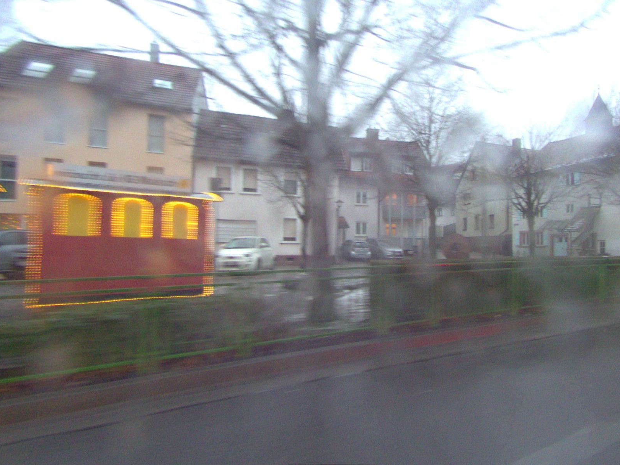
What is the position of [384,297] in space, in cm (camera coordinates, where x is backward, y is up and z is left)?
(-558, -93, -110)

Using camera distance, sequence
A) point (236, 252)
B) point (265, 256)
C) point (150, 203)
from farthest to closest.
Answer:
1. point (265, 256)
2. point (236, 252)
3. point (150, 203)

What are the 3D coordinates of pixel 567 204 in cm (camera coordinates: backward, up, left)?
(-2947, 218, -2071)

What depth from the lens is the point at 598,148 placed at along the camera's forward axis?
1507cm

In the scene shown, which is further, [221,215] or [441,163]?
[221,215]

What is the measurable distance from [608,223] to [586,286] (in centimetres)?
2398

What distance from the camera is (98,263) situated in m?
6.90

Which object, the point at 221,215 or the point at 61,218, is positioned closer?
the point at 61,218

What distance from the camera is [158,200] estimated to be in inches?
293

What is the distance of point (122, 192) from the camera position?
23.4 ft

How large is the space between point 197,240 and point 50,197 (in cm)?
246

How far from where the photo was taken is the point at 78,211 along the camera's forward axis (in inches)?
268

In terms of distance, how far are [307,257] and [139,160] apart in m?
19.2

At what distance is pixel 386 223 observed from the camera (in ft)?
114

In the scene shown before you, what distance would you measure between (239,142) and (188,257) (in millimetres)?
2402

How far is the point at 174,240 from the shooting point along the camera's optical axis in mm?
7578

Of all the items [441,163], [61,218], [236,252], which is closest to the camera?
[61,218]

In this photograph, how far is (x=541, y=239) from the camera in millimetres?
31469

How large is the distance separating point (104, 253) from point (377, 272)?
188 inches

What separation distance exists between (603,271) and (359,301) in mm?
5655

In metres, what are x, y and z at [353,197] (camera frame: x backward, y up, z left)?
(-34.14, 3.05, -3.96)

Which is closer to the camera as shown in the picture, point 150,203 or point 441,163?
point 150,203

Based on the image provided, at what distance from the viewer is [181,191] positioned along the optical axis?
8.28m
